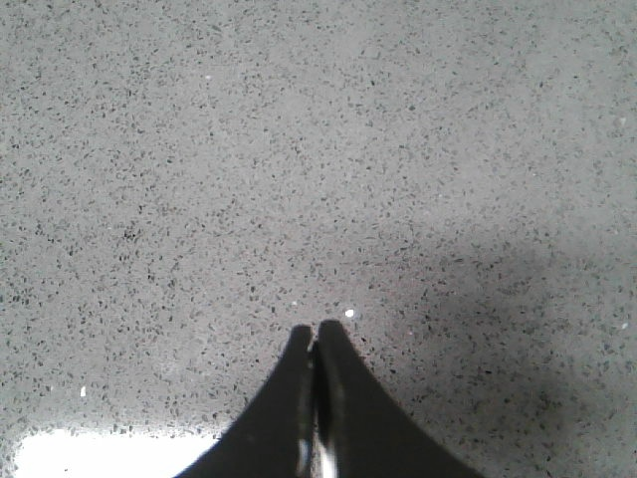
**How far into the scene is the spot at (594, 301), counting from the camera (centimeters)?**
24.3 cm

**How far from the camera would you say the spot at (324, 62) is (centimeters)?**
28.7 cm

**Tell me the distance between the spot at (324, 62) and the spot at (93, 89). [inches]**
5.4 in

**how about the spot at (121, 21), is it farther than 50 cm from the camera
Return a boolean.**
false

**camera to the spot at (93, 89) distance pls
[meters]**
0.288 m

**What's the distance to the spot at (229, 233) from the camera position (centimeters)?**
25.9 cm

